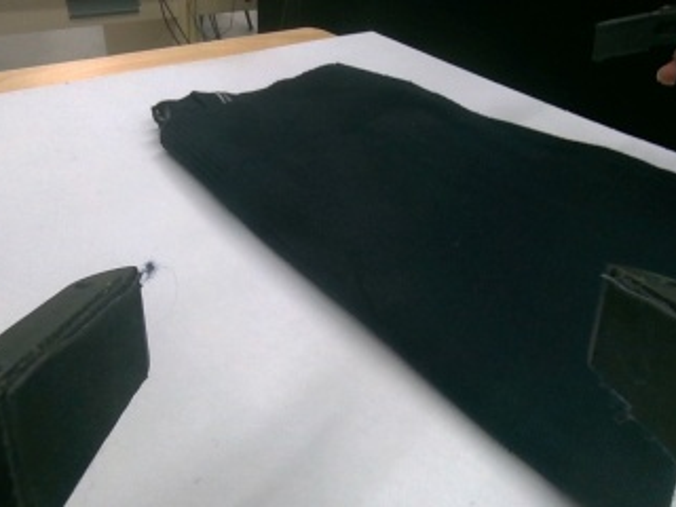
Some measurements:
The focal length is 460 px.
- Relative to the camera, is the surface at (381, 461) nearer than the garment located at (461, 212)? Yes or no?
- yes
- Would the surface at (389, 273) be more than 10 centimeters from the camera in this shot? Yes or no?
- yes
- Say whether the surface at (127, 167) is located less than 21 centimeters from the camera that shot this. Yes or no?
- no
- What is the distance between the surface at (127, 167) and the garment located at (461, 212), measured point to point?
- 21.2 centimeters
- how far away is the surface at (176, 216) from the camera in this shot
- 25.6 centimeters
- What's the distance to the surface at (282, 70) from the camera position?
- 45.1 centimeters
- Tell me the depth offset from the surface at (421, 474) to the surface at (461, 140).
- 19.0 centimeters
